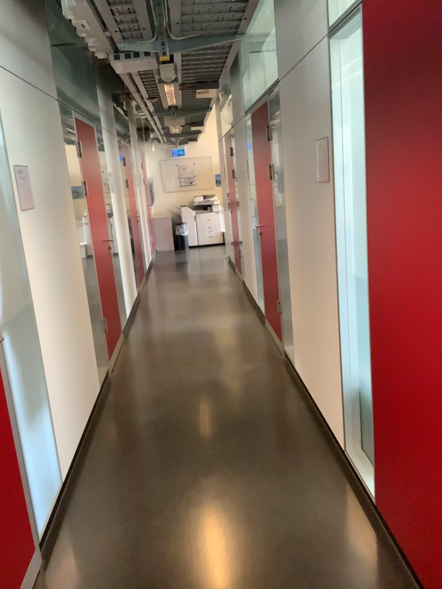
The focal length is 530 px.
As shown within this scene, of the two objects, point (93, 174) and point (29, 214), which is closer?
point (29, 214)

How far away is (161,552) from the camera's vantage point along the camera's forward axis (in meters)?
2.32

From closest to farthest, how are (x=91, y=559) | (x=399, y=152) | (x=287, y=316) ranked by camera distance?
(x=399, y=152) → (x=91, y=559) → (x=287, y=316)

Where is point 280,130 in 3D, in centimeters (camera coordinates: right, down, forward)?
(37, -103, 333)

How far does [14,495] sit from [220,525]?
93 cm

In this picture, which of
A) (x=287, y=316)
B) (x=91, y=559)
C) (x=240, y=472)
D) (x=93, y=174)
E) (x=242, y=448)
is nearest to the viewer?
(x=91, y=559)

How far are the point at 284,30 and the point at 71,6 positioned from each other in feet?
3.79

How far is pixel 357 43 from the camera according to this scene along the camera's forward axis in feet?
7.36

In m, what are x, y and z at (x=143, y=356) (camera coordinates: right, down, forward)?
(-0.72, 0.57, 4.91)

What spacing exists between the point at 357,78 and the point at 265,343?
303 centimetres

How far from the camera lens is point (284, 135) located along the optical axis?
3260mm

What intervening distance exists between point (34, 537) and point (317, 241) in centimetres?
207

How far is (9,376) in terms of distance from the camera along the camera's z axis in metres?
2.18

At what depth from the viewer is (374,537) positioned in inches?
90.1

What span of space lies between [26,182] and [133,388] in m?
2.02

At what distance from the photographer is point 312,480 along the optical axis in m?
2.74

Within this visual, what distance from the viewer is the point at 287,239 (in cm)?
368

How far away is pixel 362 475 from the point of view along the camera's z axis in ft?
8.21

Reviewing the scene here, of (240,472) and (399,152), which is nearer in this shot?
(399,152)

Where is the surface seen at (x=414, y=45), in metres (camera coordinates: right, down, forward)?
(0.55, -0.71, 1.51)

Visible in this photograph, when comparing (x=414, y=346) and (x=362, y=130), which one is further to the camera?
(x=362, y=130)

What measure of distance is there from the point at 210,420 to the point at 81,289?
1.30 m

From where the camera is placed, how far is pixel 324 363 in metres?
3.14
